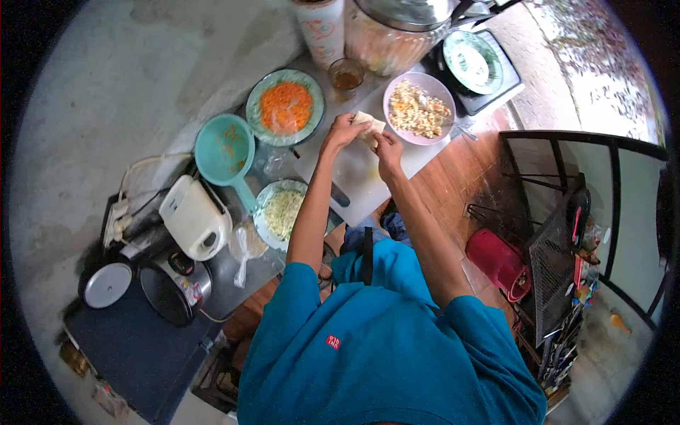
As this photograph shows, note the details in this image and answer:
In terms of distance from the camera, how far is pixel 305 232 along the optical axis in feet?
1.279

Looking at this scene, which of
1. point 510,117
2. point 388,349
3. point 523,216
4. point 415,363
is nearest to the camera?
point 415,363

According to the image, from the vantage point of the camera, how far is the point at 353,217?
627mm

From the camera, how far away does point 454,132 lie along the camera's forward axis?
53.7 cm

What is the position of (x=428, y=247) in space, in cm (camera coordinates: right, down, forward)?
(15.3, 5.6, 36.1)

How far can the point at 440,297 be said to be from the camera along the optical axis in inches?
12.95

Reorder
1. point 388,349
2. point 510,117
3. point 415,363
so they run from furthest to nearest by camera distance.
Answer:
point 510,117, point 388,349, point 415,363

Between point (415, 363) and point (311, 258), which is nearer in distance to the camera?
point (415, 363)

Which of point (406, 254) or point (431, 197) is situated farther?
point (431, 197)

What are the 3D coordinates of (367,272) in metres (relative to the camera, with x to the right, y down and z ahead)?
(0.059, 0.130, 0.484)

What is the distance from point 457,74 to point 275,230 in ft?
2.291

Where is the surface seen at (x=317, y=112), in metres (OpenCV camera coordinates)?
(-0.064, -0.263, 0.507)

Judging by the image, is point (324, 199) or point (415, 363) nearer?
point (415, 363)

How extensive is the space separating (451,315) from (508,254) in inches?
45.88

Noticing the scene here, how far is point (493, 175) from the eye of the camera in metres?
1.316

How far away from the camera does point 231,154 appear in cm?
55.8

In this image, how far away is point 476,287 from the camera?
1.623 m

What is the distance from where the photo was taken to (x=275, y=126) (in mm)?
531

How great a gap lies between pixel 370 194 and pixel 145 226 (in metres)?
0.880

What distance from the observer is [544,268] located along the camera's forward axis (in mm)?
704

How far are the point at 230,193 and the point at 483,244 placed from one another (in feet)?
4.987

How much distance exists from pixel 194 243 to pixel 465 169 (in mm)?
1578

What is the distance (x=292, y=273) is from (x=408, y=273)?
28.6 cm
